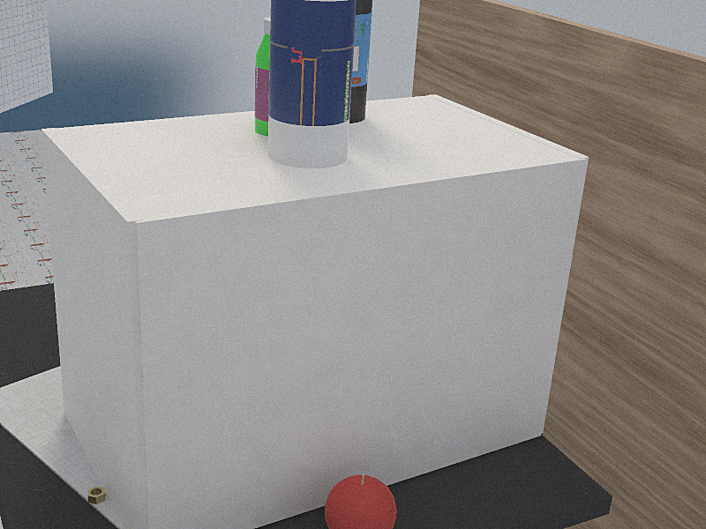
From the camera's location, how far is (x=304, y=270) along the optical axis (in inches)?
31.79

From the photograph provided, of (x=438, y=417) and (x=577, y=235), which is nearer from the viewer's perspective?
(x=438, y=417)

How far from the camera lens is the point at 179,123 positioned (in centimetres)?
96.6

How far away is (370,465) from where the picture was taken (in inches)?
37.09

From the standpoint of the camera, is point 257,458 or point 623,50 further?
point 623,50

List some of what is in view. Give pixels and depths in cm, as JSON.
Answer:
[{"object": "nut", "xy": [96, 495], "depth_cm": 92.5}]

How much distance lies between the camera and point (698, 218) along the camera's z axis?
1.023 metres

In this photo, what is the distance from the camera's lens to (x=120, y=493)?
34.50 inches

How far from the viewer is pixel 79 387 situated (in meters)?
0.959

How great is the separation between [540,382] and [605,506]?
14.7 centimetres

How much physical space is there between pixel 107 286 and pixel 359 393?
0.262 meters

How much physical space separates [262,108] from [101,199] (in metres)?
0.231

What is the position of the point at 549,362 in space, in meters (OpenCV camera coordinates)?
(0.216, 0.108, 1.025)

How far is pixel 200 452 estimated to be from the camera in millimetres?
826

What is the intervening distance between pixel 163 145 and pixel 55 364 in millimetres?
399

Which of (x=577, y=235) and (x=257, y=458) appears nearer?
(x=257, y=458)

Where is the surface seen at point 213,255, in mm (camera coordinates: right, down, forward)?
(-114, -8, 755)

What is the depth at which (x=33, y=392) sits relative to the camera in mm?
1089
